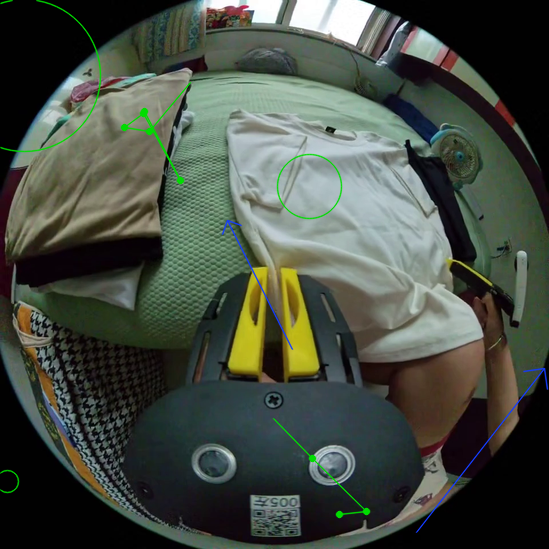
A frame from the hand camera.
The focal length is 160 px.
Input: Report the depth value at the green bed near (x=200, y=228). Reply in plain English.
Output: Its depth is about 0.187 meters.
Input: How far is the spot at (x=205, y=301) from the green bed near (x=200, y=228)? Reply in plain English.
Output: About 0.091 meters, straight-line.
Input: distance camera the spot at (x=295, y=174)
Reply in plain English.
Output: Its depth is about 0.219 meters.
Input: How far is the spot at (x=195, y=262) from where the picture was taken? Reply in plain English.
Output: That's 0.179 meters.
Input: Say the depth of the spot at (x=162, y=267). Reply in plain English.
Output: About 0.170 meters from the camera.
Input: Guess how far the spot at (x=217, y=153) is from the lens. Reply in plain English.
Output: Its depth is about 0.203 meters.
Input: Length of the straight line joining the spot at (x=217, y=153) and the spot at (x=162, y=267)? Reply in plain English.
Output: Approximately 0.198 meters.
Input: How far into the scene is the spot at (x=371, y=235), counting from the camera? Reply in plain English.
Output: 0.215 meters, roughly.
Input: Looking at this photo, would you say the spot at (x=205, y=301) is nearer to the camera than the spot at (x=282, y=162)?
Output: Yes
